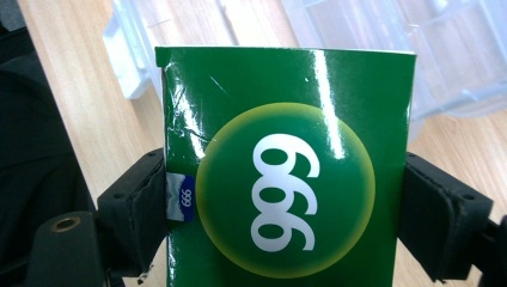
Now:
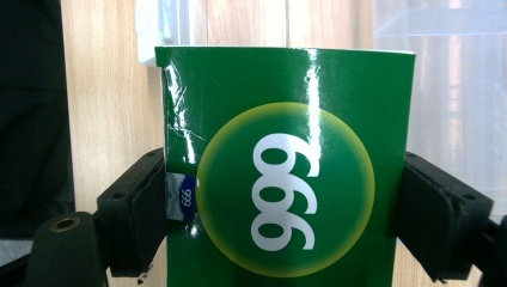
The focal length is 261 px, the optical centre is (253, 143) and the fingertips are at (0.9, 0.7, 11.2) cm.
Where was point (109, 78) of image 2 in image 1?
[104, 124]
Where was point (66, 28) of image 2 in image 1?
[55, 91]
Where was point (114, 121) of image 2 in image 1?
[119, 158]
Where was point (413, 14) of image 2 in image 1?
out of view
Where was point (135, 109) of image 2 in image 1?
[133, 142]
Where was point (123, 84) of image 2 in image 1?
[117, 125]
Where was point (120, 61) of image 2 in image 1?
[108, 108]
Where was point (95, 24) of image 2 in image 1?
[80, 86]
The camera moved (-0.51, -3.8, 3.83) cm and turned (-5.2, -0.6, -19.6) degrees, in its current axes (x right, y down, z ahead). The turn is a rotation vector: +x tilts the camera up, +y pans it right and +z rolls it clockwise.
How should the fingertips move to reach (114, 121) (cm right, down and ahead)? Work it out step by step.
Match in image 1: (119, 158)
Lens distortion: small
Corrected for the turn = (119, 158) rotated by (5.2, 0.6, 19.6) degrees = (128, 89)
Parallax in y = 89 - 121 = -32 px
Pixels from centre = 89 - 143 = -54 px
Depth = (focal length × move down - pixels from centre × move ahead) / parallax = (261 × (-3.8) - (-54) × 3.83) / (-32) = (-991.8 - (-206.82)) / (-32) = -784.98 / (-32) = 24.5 cm
Right of the camera = (x - centre x) × depth / focal length = (114 - 253) × 24.5 / 261 = -13.0 cm
Down from the camera = (y - centre y) × depth / focal length = (121 - 143) × 24.5 / 261 = -2.1 cm
From the fingertips = (right, down, depth) - fingertips = (-13.0, -2.1, 24.5) - (0.9, 0.7, 11.2) = (-13.9, -2.8, 13.3) cm
Between the fingers? no
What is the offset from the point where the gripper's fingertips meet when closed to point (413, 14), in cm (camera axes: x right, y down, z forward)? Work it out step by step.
Match in image 1: out of view, so can't triangulate
Depth ≈ 25.7 cm
Right of the camera ≈ 16.0 cm
Down from the camera ≈ -12.8 cm
From the fingertips = (right, down, depth) - fingertips = (16.0, -12.8, 25.7) - (0.9, 0.7, 11.2) = (15.1, -13.5, 14.5) cm
Between the fingers? no
